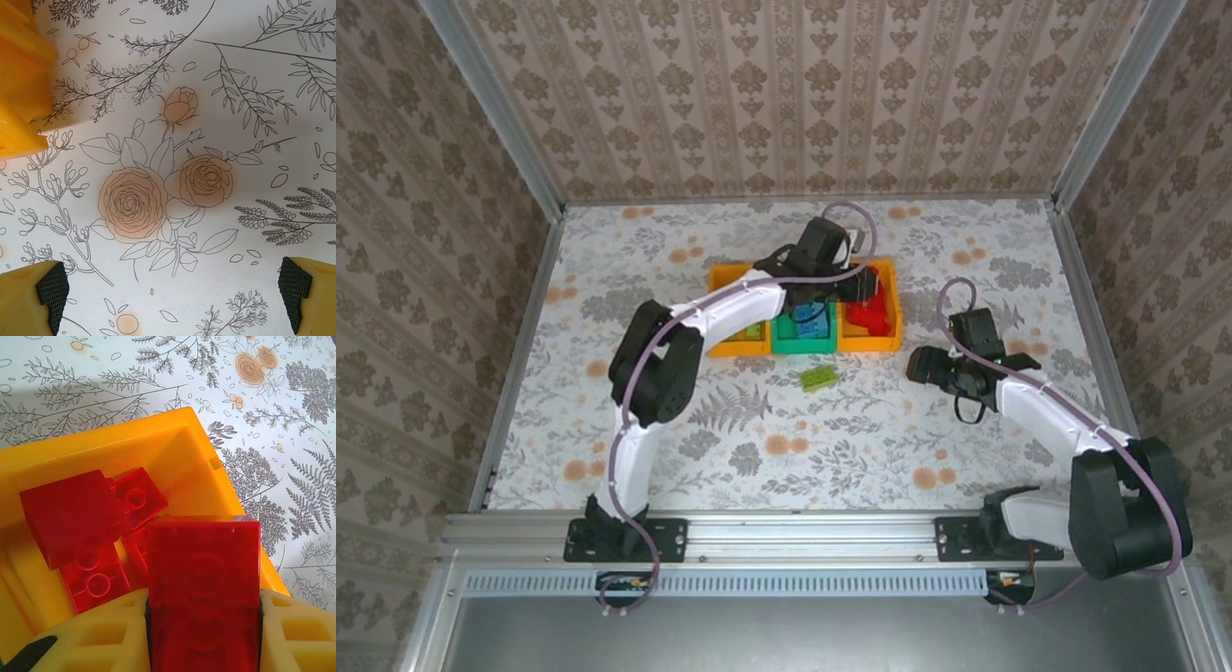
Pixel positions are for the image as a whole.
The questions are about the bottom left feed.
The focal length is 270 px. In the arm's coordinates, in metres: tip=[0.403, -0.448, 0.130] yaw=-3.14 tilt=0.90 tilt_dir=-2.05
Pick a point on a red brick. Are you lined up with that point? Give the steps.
Red brick: pixel (203, 574)
Going straight down, the gripper lands at: (203, 604)
Error right in the image: about -0.009 m
Error up in the image: about 0.009 m
Image right, in the arm's axes = (cos(yaw), sin(yaw)) = (cos(-3.14), sin(-3.14)) = (-1.000, -0.002)
Image up, in the arm's axes = (-sin(yaw), cos(yaw)) = (0.002, -1.000)
Move = error right * image right + error up * image up = -0.009 * (-1.000, -0.002) + 0.009 * (0.002, -1.000) = (0.009, -0.009) m
Goal = tip + move = (0.403, -0.448) + (0.009, -0.009) = (0.412, -0.457) m
Distance to move = sqrt(0.009^2 + (-0.009)^2) = 0.013 m
Lined up (within 0.02 m)? 0.013 < 0.02, so yes
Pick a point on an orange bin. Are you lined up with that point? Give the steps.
Orange bin: pixel (147, 434)
Going straight down, the gripper lands at: (203, 604)
Error right in the image: about -0.015 m
Error up in the image: about 0.078 m
Image right, in the arm's axes = (cos(yaw), sin(yaw)) = (cos(-3.14), sin(-3.14)) = (-1.000, -0.002)
Image up, in the arm's axes = (-sin(yaw), cos(yaw)) = (0.002, -1.000)
Move = error right * image right + error up * image up = -0.015 * (-1.000, -0.002) + 0.078 * (0.002, -1.000) = (0.015, -0.078) m
Goal = tip + move = (0.403, -0.448) + (0.015, -0.078) = (0.418, -0.526) m
Distance to move = sqrt(0.015^2 + (-0.078)^2) = 0.079 m
Lined up (within 0.02 m)? 0.079 >= 0.02, so no
